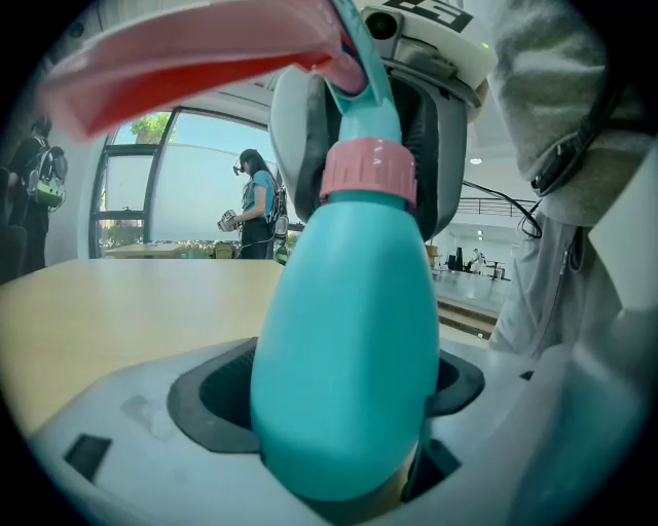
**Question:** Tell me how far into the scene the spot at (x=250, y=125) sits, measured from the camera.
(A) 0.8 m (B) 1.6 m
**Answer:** B

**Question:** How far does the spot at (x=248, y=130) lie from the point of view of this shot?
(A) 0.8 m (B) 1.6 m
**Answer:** B

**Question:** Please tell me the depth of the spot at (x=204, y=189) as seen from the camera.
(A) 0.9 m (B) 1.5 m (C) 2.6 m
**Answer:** B

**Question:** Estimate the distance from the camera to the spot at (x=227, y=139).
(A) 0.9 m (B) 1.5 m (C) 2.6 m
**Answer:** B

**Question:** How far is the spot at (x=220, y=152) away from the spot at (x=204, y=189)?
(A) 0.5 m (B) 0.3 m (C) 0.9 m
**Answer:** A

